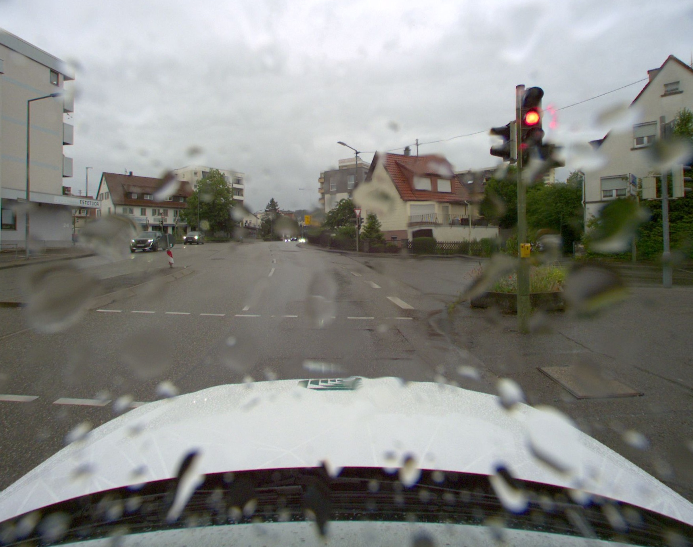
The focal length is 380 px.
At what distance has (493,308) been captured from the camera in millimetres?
7205

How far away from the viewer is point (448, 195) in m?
35.1

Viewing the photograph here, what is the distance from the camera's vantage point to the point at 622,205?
23125mm

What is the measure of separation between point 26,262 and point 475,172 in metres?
55.3

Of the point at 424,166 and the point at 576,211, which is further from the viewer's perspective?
the point at 424,166

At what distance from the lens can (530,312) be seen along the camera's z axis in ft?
22.4

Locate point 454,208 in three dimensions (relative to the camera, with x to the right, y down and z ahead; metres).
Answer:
(9.83, -5.98, 35.54)

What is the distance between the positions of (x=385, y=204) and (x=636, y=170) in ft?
59.8

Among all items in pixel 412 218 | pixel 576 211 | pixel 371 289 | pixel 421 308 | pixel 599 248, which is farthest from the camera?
pixel 412 218

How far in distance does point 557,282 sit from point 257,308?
5.83 m

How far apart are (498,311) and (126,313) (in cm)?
682

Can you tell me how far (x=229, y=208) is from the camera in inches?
2813

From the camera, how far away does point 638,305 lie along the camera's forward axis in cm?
737

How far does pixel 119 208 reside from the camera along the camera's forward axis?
6634 centimetres

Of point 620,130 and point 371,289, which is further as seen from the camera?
point 620,130

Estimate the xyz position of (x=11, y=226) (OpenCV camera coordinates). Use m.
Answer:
(-24.00, -3.31, 25.87)

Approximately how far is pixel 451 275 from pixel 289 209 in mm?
49959

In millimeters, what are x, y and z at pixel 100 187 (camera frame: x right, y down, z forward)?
(-46877, -16175, 69198)

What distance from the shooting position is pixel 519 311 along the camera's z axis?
576 cm

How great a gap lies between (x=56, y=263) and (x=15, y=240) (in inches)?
492

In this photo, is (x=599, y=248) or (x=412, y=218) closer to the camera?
(x=599, y=248)

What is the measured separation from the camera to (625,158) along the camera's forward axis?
22.8 m

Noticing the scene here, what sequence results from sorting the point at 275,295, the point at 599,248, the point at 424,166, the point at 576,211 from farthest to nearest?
the point at 424,166
the point at 576,211
the point at 599,248
the point at 275,295
